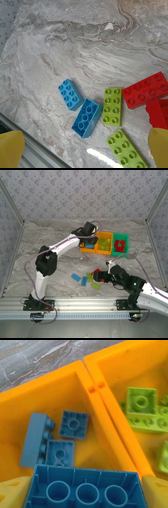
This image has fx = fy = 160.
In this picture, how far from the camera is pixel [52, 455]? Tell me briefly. Maybe 191 millimetres.
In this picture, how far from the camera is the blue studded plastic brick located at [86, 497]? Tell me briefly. Maybe 86 millimetres.
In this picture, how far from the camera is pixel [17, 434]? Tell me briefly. Maybe 215 millimetres.
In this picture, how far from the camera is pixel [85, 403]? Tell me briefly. Maybe 188 millimetres.
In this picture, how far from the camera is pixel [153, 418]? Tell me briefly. Maybe 182 millimetres.
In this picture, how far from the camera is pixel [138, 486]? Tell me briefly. Maybe 84 millimetres.
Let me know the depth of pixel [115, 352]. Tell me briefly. Its depth is about 157 millimetres.
